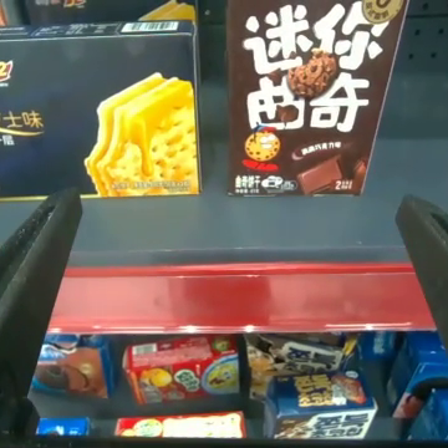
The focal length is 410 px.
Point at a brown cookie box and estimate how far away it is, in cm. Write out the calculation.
Location: (312, 93)
Opposite edges: (230, 97), (383, 97)
Span in pixels = 383 - 230 = 153 px
Physical span ~ 8.7 cm
Distance from the camera = focal length * physical span / span in pixels = 410 * 8.7 / 153 = 23.3 cm
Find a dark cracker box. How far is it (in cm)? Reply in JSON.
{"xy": [57, 112], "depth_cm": 24.1}
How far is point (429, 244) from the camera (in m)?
0.10
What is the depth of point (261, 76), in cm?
22.3
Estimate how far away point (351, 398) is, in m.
0.44
